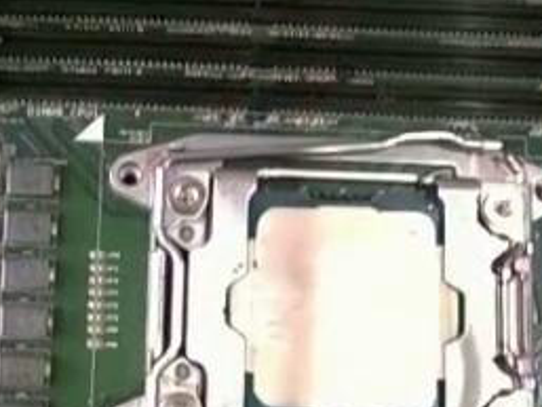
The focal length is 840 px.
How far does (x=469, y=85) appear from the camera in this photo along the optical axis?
200mm

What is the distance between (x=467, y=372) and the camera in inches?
7.37

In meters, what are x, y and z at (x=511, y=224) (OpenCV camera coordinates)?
(0.052, 0.005, 0.194)

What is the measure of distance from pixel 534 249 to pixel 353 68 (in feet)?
0.190

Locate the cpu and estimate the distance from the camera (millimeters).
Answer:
(344,313), 183 millimeters

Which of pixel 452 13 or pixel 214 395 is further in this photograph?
pixel 452 13

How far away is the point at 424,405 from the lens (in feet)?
0.604

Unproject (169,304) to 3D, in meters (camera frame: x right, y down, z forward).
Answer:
(-0.022, 0.022, 0.181)

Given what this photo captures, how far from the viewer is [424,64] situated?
0.651ft

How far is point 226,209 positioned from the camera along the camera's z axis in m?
0.183

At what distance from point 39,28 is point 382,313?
9.9 cm

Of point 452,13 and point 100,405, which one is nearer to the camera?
point 100,405

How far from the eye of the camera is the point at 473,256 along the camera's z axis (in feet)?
0.627

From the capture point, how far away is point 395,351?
0.184m

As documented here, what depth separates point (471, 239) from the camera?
0.191 meters

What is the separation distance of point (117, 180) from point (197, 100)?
26mm

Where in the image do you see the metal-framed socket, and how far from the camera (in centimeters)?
(176, 313), 18.1 centimeters
